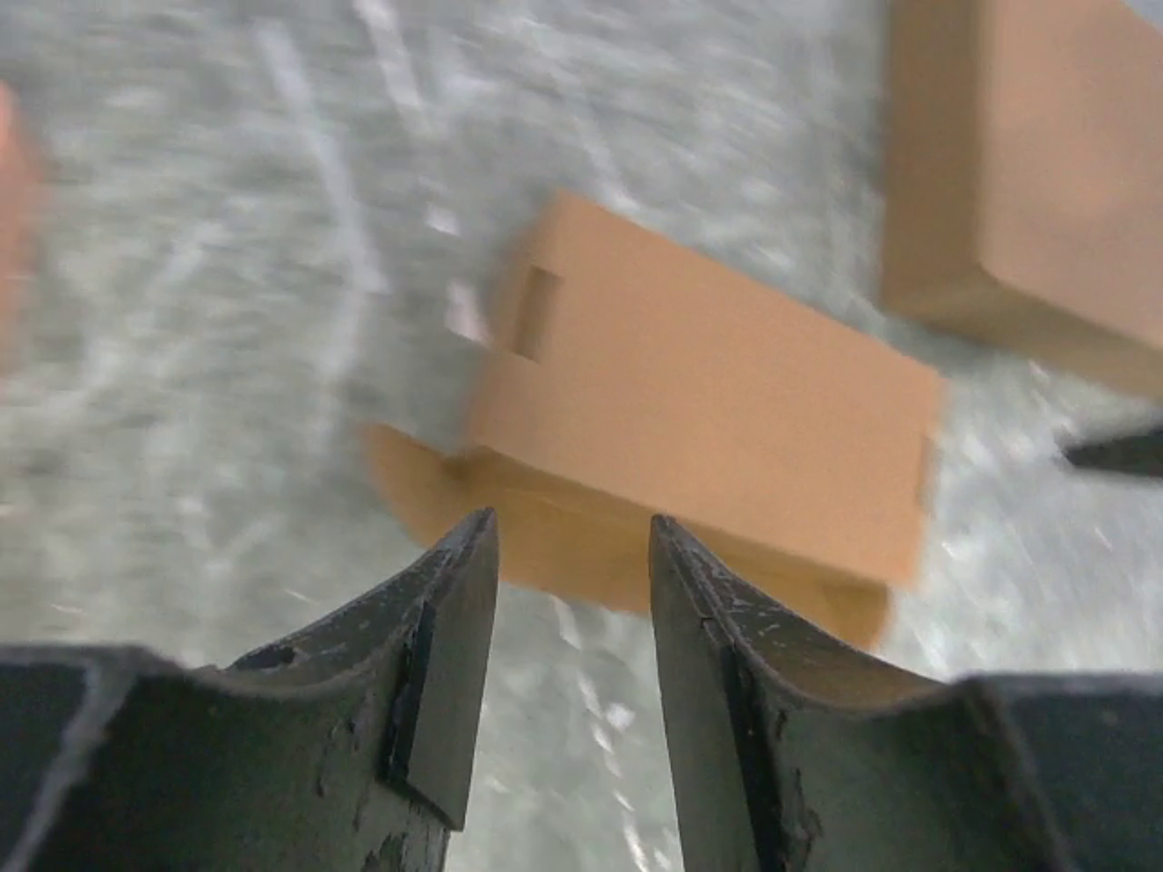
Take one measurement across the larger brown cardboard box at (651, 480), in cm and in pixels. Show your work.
Actual size: about 13.0 cm
Opposite edges: (594, 600), (749, 279)
Size in pixels = sqrt((749 - 594)^2 + (600 - 279)^2) = 356 px
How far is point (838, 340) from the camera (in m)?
0.266
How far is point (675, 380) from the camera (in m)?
0.232
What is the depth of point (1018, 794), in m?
0.033
